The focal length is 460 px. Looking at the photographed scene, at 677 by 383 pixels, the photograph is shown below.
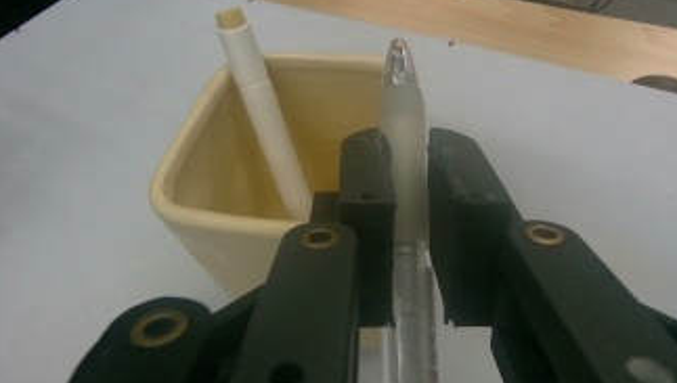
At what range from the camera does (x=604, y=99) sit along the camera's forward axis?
0.281m

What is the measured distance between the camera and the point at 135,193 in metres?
0.304

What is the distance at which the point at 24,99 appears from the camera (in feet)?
1.276

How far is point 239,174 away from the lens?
0.198m

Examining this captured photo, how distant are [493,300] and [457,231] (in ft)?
0.048

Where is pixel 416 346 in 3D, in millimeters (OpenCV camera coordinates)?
(16, 31, 91)

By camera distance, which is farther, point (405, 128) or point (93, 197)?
point (93, 197)

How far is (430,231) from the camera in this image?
0.094 meters

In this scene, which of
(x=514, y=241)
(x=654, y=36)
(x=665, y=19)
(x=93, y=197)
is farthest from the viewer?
(x=665, y=19)

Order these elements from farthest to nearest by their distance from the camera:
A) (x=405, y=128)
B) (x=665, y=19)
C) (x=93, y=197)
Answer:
(x=665, y=19)
(x=93, y=197)
(x=405, y=128)

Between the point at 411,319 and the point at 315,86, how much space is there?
120mm

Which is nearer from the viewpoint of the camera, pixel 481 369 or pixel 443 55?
pixel 481 369

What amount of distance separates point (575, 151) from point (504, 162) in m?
0.043

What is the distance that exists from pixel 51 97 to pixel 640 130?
43.6 centimetres

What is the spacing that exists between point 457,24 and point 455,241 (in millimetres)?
351

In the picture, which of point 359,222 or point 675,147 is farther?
point 675,147

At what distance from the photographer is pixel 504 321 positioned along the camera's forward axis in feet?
0.253

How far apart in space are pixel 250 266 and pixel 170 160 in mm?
46

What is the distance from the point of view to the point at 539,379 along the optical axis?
0.064 m

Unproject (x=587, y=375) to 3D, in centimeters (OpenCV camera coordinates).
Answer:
(2.8, 2.1, 4.9)

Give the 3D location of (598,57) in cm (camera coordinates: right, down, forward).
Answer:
(20.0, -10.3, 33.1)

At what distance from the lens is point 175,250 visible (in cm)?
27.3

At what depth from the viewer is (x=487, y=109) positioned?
0.293 m
